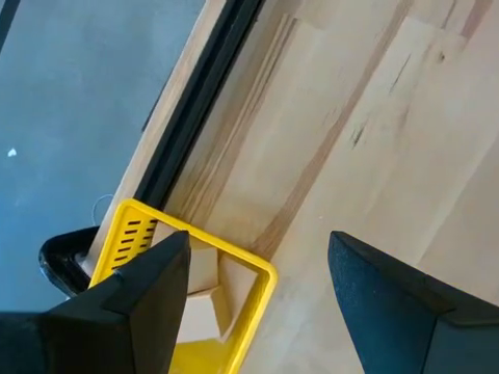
You're trying to reach the yellow basket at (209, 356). Move left or right? Tell me briefly.

left

gripper pushed 17 centimeters where it points... still short of the plain tan block at (207, 318)? True or false?

false

Along the viewing direction, how far away is the yellow basket? [cm] Tell me briefly.

Estimated at 26.6 centimeters.

Is the plain tan block at (207, 318) to the gripper's left or to its right? Tell me briefly.

Looks like left.

